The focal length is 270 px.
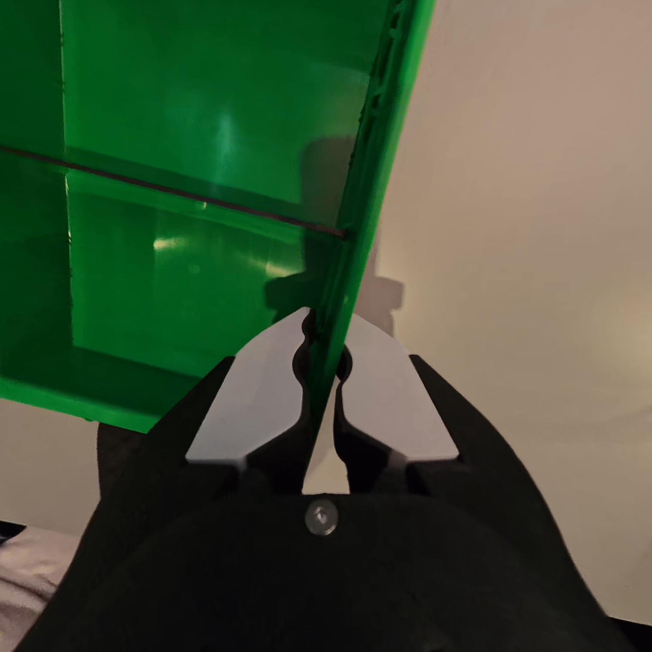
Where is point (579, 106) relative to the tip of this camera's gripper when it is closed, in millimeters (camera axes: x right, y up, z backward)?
(146, 118, -11)

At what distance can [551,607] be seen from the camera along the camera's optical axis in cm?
4.0

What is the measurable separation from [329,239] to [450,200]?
3.16 inches

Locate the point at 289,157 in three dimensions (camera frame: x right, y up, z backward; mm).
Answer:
(-22, 104, -169)

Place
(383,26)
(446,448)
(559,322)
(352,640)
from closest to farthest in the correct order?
(352,640) < (446,448) < (383,26) < (559,322)

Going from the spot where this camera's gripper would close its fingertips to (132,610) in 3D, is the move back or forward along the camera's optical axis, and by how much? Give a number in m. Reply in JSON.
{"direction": "back", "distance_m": 0.105}

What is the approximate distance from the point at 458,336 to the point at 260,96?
199 millimetres

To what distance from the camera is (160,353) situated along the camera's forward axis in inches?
8.36

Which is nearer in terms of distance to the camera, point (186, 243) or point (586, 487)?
point (186, 243)

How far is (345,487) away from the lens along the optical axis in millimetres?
242

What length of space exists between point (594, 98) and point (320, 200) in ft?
0.536

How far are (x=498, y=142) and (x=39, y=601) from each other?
0.645m

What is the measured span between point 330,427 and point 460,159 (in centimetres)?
21.0

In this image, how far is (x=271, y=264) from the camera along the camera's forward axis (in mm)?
188

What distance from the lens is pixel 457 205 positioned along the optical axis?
0.174 metres

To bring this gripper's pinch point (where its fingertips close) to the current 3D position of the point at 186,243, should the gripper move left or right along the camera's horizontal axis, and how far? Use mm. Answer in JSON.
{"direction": "left", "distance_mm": 94}

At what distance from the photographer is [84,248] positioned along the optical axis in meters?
0.193

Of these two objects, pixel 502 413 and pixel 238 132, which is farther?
pixel 502 413

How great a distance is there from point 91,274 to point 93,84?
0.385 ft

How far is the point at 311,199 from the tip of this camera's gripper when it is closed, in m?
0.080

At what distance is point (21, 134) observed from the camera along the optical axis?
0.507 ft

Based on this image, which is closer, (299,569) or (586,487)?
(299,569)

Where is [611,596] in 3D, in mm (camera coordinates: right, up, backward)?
(268, -254, -257)

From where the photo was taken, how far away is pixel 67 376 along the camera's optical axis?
187 mm

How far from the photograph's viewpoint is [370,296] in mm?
194

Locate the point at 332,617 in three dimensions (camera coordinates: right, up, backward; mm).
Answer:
(1, -42, -39)

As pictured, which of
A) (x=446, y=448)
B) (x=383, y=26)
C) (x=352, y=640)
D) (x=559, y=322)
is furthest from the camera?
(x=559, y=322)
